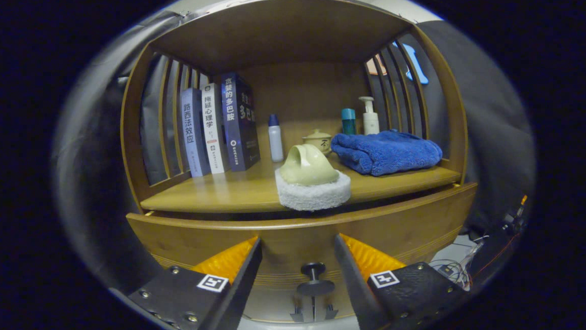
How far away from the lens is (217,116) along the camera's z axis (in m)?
0.34

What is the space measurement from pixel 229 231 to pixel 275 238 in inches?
1.73

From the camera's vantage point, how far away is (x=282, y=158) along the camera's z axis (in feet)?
1.39

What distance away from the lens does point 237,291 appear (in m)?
0.06

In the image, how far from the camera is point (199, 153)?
1.135 ft

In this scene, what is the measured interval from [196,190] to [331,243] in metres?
0.23

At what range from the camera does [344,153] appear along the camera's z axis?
11.55 inches

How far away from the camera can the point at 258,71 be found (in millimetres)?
460

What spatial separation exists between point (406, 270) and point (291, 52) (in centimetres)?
56.7

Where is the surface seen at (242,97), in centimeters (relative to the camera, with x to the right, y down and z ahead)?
(-12.7, -19.9, 37.5)

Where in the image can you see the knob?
[314, 279]

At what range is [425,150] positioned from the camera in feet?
0.69

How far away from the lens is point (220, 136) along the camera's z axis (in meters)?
0.36

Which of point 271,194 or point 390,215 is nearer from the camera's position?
point 390,215

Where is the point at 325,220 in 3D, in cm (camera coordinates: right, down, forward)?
(3.0, 5.8, 14.2)

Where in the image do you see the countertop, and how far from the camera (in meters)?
(233, 189), 0.238 meters

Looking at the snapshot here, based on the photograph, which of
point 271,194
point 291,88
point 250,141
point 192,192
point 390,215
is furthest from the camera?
point 291,88

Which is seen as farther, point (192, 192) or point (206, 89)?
point (206, 89)

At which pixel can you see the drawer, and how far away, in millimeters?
(294,238), 138 millimeters

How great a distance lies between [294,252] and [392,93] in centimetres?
45.2
